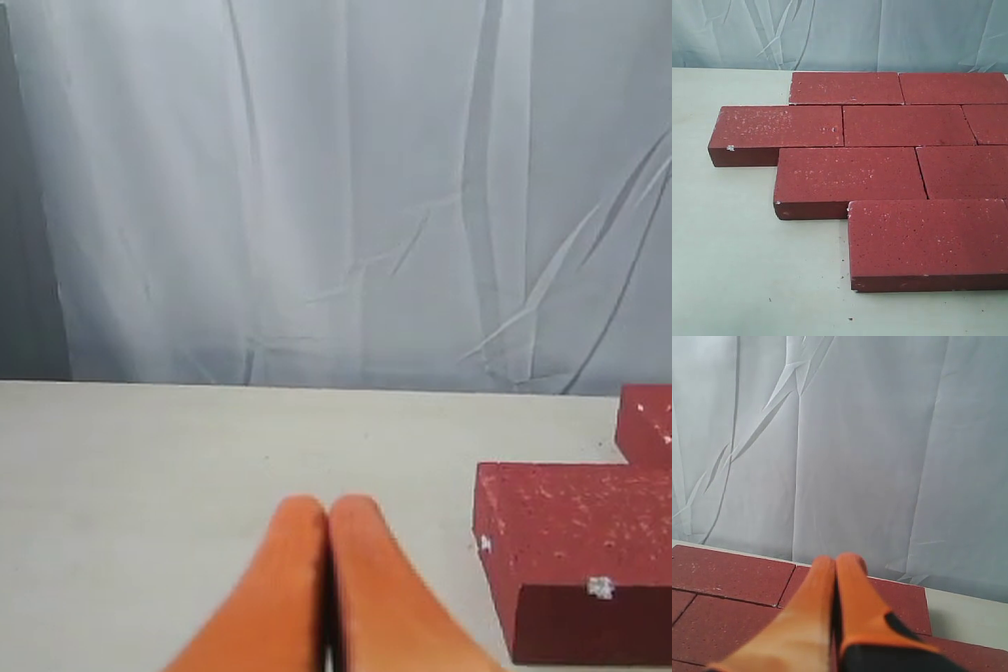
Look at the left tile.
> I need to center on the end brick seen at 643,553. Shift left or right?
right
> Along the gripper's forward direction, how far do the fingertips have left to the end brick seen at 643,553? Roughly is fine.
24cm
